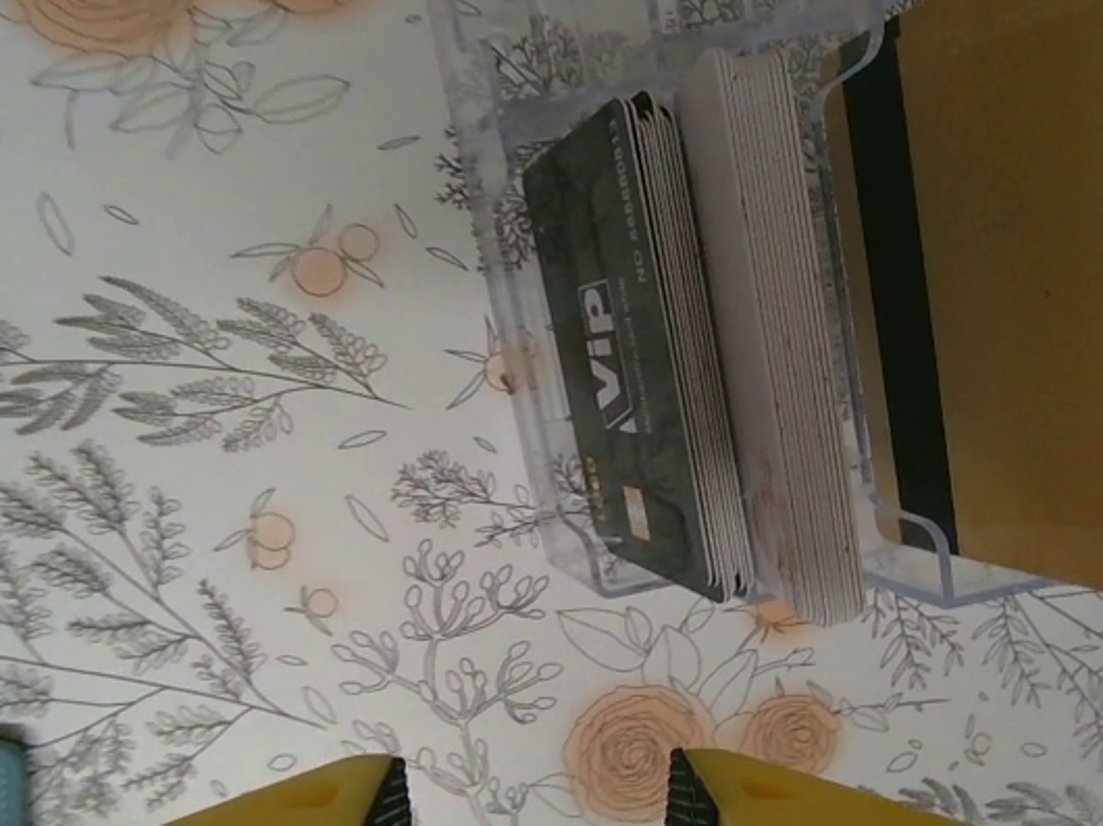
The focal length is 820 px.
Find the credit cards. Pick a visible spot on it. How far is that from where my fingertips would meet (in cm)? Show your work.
Where the fingertips would meet: at (540, 789), depth ≈ 9.3 cm
Credit cards: at (775, 336), depth ≈ 12.3 cm
Ahead = object depth - fingertip depth = 12.3 - 9.3 = 3.0 cm
Right of the fingertips ≈ 3.6 cm
Down from the fingertips ≈ -5.7 cm
Straight-line distance = sqrt(ahead^2 + right^2 + down^2) = sqrt(3.0^2 + 3.6^2 + (-5.7)^2) = 7.4 cm
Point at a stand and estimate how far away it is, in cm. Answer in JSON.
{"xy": [525, 398], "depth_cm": 19.2}
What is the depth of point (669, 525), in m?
0.15
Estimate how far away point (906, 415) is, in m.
0.14
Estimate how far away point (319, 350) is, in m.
0.18
